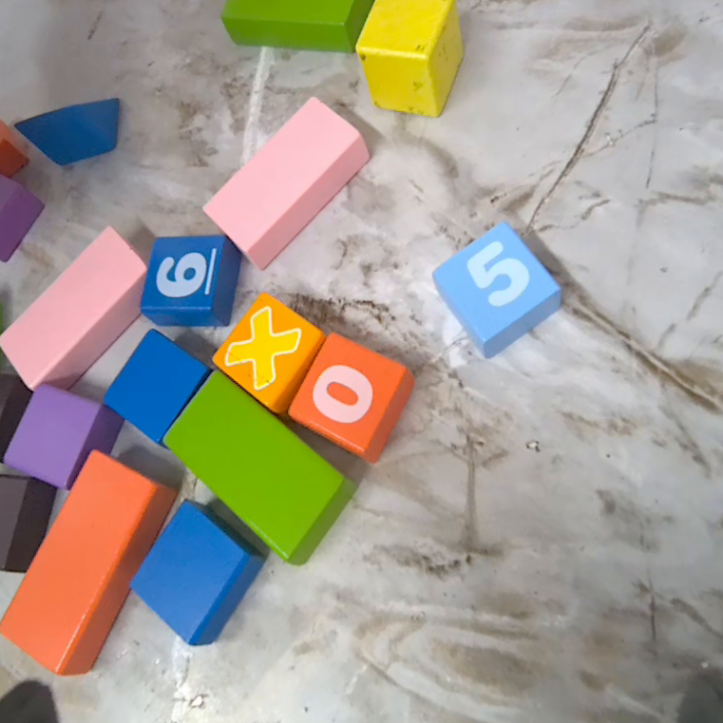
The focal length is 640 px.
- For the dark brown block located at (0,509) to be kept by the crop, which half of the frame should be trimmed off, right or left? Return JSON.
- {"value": "right"}
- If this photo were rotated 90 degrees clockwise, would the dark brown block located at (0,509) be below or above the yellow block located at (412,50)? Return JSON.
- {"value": "above"}
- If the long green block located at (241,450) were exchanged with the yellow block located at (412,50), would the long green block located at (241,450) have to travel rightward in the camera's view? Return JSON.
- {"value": "yes"}
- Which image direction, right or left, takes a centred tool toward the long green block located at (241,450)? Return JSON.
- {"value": "left"}
